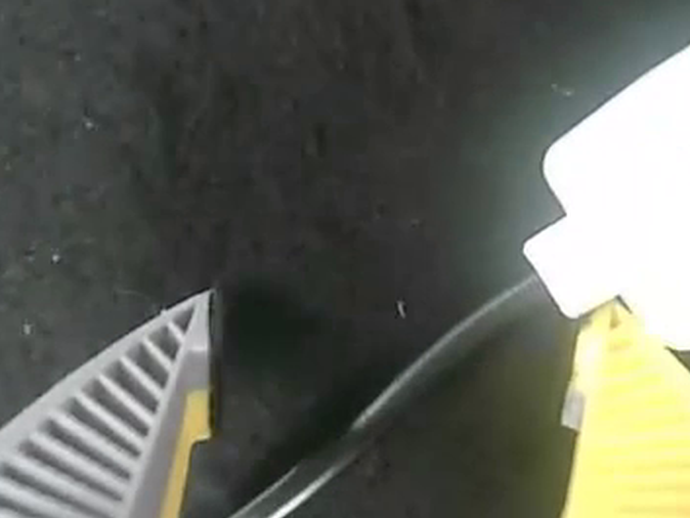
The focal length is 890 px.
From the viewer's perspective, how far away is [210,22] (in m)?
0.119

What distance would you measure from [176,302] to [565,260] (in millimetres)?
54

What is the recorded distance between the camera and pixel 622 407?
0.101 metres

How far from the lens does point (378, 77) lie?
0.121 m

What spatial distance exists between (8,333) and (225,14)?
0.055 meters

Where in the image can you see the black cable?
(352,446)

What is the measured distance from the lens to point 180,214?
0.407 feet

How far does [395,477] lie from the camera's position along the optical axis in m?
0.131

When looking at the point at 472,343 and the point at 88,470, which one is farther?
the point at 472,343

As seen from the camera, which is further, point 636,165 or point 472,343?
point 472,343

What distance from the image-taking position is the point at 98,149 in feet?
0.401

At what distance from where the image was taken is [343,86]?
0.121 metres

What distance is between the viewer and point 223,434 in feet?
0.426

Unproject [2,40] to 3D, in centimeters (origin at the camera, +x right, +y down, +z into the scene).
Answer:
(-4.7, -3.0, 12.0)

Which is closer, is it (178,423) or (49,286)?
(178,423)

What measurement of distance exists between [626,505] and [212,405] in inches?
2.04

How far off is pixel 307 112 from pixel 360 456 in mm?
50

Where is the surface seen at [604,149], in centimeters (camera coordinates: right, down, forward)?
(3.0, -1.3, 10.5)
